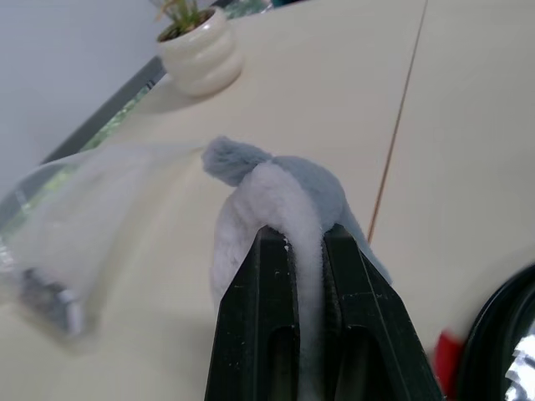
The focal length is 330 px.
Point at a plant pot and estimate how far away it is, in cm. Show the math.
Pixel: (203, 58)
Endpoints: (172, 76), (234, 37)
Apparent span = √((234 − 172)² + (76 − 37)²) = 73 px
Physical span ≈ 9.6 cm
Distance from the camera = focal length × physical span / apparent span = 330 × 9.6 / 73 = 43.4 cm
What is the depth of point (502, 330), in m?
0.138
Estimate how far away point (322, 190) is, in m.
0.087
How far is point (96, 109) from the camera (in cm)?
64.2
